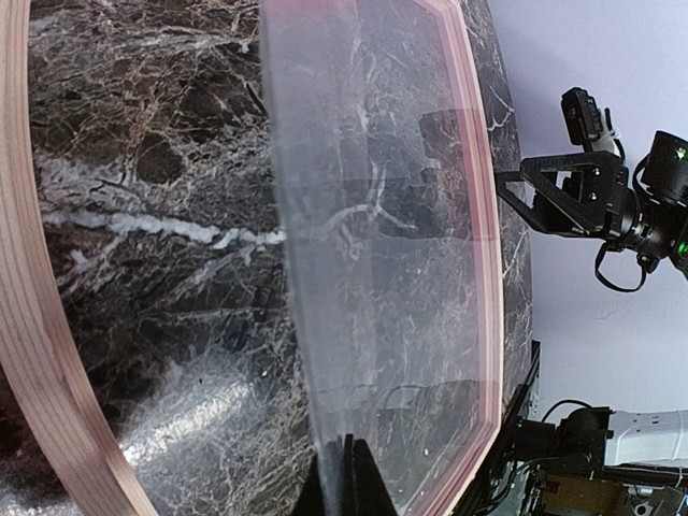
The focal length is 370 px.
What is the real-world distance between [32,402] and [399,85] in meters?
0.235

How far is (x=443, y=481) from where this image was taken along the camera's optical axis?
279 mm

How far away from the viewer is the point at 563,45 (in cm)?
43.1

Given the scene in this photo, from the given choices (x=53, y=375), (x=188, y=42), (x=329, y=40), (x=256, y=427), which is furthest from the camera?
(x=329, y=40)

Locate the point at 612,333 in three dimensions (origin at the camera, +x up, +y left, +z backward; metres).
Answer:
(-0.128, -0.482, -0.507)

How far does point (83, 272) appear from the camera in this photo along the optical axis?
88mm

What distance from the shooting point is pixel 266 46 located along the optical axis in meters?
0.134

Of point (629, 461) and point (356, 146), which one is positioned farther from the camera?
point (629, 461)

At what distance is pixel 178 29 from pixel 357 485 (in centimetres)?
14.6

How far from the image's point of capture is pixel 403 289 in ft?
0.712

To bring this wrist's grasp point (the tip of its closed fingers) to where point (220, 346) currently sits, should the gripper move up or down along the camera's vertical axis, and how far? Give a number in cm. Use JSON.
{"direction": "up", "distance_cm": 2.3}

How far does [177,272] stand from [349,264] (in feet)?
0.290

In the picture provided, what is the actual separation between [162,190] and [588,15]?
0.637 m

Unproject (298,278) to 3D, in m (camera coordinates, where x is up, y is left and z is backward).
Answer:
(-0.008, 0.015, -0.152)

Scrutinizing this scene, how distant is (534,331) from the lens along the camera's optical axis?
599 mm

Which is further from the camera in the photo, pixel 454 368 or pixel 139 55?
pixel 454 368

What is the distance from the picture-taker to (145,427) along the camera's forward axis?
10.0cm

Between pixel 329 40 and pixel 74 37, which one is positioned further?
pixel 329 40

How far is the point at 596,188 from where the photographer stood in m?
0.238

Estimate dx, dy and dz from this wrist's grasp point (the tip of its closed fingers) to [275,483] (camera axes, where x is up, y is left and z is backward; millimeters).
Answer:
(-44, 28, -48)

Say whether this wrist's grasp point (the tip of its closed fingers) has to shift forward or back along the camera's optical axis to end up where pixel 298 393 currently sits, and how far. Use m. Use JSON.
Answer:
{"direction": "forward", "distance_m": 0.060}

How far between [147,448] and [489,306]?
308 mm

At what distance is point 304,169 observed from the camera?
15.4cm

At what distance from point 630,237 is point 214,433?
0.361 metres

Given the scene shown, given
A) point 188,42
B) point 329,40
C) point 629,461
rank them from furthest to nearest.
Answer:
point 629,461, point 329,40, point 188,42

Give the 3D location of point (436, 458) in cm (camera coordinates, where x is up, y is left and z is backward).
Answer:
(-16.6, -8.6, -27.1)

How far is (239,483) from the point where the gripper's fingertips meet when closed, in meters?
0.064
